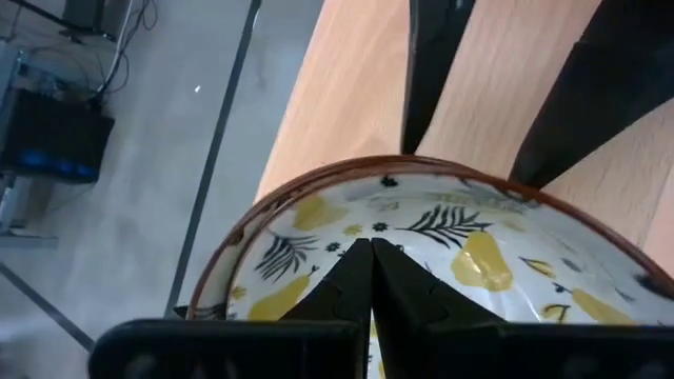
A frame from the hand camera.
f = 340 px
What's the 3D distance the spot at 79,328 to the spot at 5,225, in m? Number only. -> 0.920
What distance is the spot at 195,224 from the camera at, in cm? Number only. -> 165.7
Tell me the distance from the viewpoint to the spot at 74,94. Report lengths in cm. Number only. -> 222.8
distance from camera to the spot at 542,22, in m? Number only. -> 0.166
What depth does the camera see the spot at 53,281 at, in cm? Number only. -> 218.1
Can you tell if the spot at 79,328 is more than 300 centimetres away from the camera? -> no
